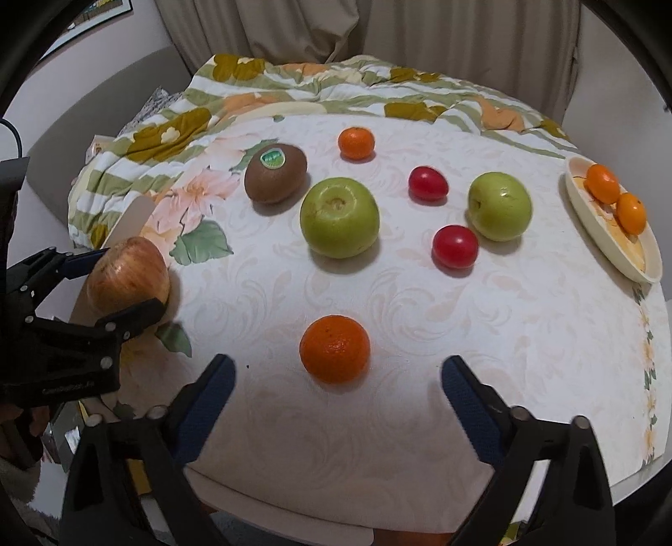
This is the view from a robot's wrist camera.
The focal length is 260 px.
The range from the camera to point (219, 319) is 16.7 cm.
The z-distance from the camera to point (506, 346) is 14.1 cm.
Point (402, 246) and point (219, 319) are 14.2 cm apart.
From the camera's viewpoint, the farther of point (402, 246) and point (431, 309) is point (402, 246).
